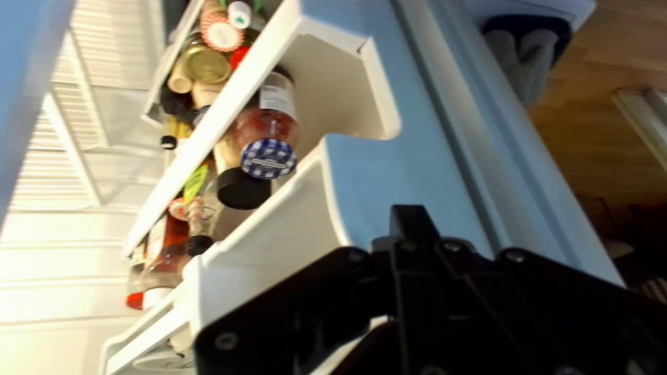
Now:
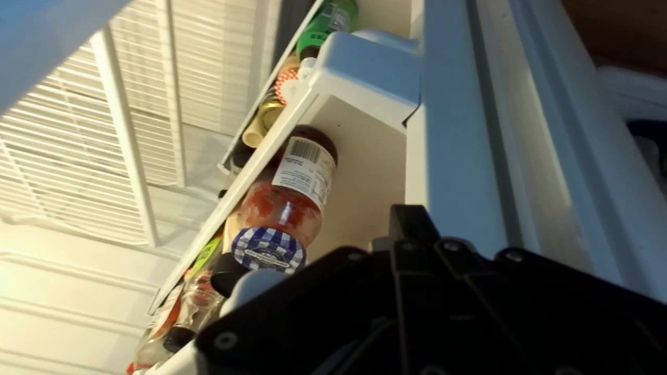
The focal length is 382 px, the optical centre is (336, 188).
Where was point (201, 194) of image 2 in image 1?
[127, 151]
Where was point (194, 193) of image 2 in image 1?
[120, 151]
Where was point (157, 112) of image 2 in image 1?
[60, 76]
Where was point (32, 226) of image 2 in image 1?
out of view
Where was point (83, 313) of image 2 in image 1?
[50, 277]
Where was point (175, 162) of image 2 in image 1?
[94, 123]
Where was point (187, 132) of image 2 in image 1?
[97, 93]
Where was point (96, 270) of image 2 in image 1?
[47, 239]
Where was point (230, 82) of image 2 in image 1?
[123, 31]
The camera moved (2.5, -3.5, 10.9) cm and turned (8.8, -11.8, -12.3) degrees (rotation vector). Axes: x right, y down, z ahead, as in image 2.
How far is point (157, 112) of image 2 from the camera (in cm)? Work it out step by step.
Match in image 1: (60, 76)
Lens distortion: small
Without the rotation = (60, 76) rotated by (-8.8, 11.8, 12.3) degrees = (192, 105)
Shift in x = 192 - 157 = 35 px
Pixels from centre = 192 - 336 = -144 px
Depth = (focal length × move right - pixels from centre × move ahead) / shift = (382 × 2.5 - (-144) × 10.9) / 35 = (955 - (-1569.6)) / 35 = 2524.6 / 35 = 72.1 cm
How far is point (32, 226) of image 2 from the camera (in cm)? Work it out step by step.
Match in image 1: out of view, so can't triangulate
Depth ≈ 68.2 cm
